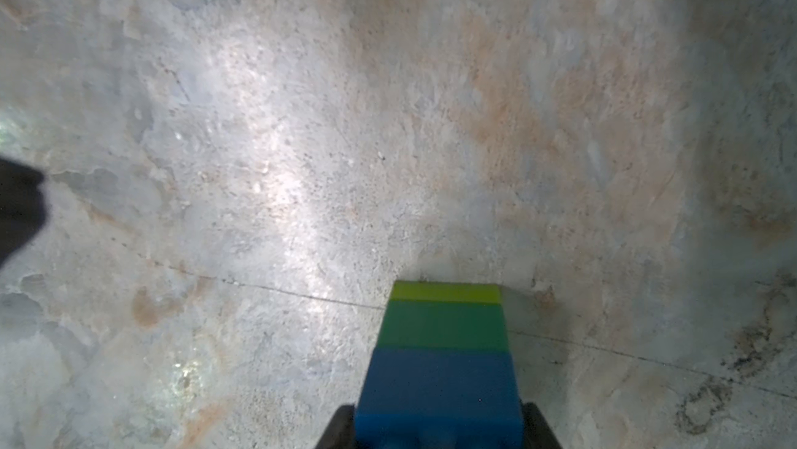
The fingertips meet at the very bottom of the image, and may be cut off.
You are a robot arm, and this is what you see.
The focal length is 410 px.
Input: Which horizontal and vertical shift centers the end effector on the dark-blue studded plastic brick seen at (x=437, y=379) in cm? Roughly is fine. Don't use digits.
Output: right zero centimetres, up one centimetre
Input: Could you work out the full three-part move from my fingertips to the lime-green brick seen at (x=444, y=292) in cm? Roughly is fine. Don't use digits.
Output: right zero centimetres, up one centimetre, forward three centimetres
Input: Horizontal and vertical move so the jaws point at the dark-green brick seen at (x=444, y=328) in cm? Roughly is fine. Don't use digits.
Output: right zero centimetres, up one centimetre
